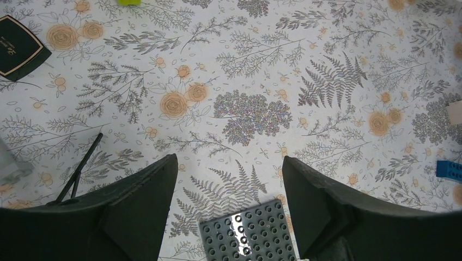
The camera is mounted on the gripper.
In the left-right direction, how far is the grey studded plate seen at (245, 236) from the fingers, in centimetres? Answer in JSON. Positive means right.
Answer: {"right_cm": 2.2}
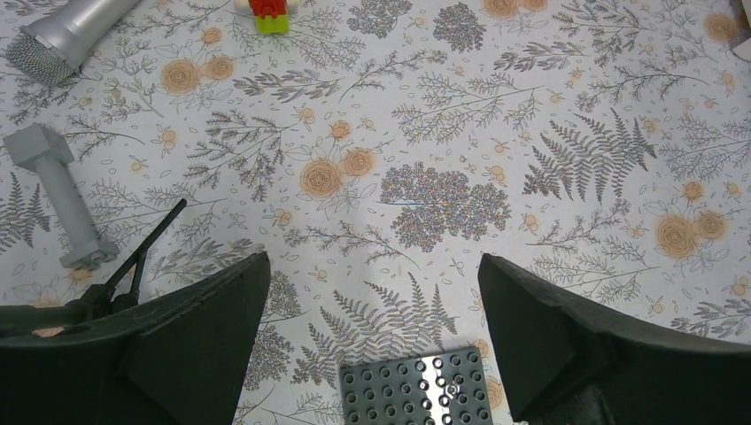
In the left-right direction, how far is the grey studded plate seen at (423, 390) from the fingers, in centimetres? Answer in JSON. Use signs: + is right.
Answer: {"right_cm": 4.3}
